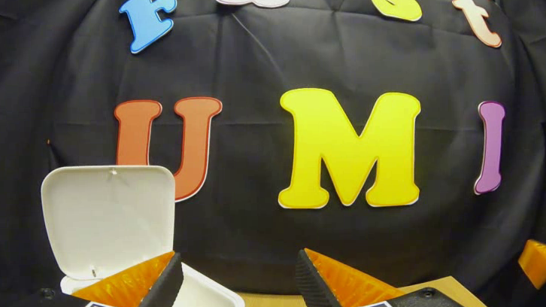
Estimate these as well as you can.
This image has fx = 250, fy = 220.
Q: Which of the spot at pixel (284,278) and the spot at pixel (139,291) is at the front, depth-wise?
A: spot at pixel (139,291)
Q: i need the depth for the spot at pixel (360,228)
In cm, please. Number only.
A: 50.4
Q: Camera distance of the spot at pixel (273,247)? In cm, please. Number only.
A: 51.6
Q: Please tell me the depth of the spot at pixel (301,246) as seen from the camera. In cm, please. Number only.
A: 51.4
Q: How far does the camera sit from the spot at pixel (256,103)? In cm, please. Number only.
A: 53.9
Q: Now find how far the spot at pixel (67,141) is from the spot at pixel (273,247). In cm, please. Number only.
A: 68.0
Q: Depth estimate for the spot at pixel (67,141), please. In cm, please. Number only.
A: 52.5
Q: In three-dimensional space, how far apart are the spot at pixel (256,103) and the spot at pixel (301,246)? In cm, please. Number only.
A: 38.7
